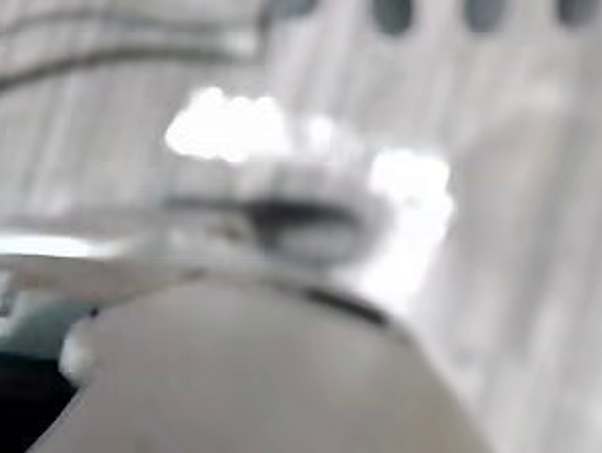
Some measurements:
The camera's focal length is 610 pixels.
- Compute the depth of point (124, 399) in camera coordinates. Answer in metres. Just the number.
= 0.103
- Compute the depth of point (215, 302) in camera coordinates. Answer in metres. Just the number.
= 0.121
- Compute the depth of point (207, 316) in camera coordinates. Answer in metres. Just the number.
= 0.118
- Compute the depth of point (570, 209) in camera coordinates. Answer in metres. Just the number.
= 0.545
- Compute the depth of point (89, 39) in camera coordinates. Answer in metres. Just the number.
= 0.554
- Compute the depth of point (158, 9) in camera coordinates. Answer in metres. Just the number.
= 0.544
